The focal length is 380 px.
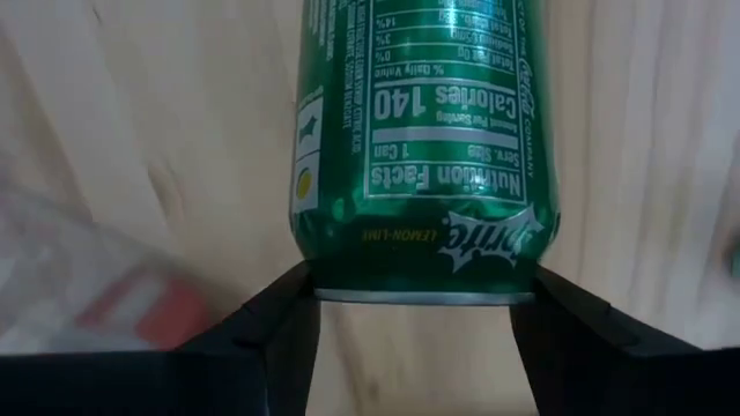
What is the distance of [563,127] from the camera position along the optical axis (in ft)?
0.696

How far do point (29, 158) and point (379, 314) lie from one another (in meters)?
0.227

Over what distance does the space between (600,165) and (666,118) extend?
0.139 feet

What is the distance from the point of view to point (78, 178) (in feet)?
0.704

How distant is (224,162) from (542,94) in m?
0.176

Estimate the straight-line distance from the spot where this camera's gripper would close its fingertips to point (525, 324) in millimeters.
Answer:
34

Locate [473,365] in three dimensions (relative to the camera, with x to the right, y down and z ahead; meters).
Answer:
(0.075, 0.116, 0.277)

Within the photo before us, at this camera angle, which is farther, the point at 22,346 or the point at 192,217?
the point at 22,346

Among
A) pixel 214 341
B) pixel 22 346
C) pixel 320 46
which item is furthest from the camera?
pixel 22 346

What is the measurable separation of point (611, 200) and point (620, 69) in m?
0.077

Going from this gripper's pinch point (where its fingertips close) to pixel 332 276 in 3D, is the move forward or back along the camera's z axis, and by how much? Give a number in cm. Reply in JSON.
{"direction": "back", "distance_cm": 3.0}

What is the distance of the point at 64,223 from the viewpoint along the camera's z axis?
0.225 meters

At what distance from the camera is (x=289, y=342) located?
7.0 centimetres

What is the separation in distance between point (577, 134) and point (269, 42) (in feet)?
0.579

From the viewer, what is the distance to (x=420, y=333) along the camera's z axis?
0.264m

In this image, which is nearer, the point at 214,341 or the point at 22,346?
the point at 214,341

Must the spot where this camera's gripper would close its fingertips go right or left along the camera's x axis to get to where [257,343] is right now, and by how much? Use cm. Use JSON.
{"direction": "left", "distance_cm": 2.9}

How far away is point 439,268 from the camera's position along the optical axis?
73mm

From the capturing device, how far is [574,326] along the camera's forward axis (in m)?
0.070

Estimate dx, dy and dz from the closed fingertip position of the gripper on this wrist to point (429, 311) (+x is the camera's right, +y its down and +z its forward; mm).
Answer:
(29, 51, 148)

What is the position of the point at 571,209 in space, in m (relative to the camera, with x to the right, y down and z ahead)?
(0.124, 0.000, 0.231)

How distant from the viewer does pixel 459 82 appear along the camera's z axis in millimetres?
76

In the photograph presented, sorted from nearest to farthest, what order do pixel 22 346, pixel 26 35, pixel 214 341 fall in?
pixel 214 341, pixel 26 35, pixel 22 346

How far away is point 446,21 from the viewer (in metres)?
0.078

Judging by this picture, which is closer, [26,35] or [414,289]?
[414,289]

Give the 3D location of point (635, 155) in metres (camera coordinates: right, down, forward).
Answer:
(0.155, -0.032, 0.219)

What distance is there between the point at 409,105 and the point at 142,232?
0.216 meters
